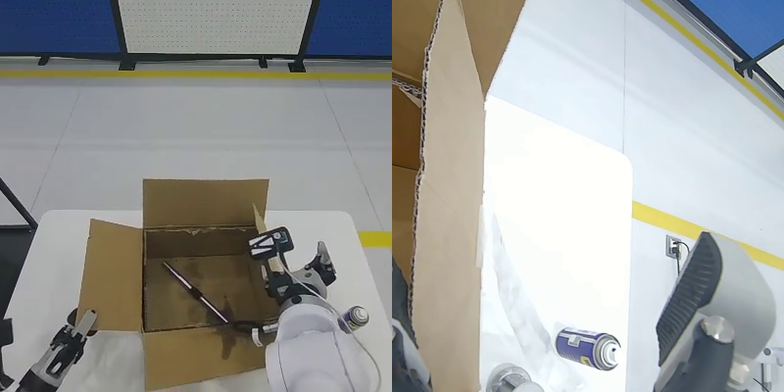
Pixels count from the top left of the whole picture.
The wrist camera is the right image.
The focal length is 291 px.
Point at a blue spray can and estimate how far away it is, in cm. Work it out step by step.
Pixel: (585, 347)
Edges: (584, 365), (590, 332)
Size in pixels = √((590 - 584)² + (365 - 332)²) = 34 px
True size ≈ 3.9 cm
Distance from the camera = focal length × true size / size in pixels = 291 × 3.9 / 34 = 33.4 cm
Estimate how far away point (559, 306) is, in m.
0.428
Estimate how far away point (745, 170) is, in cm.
213.0
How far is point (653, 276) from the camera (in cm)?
138.9
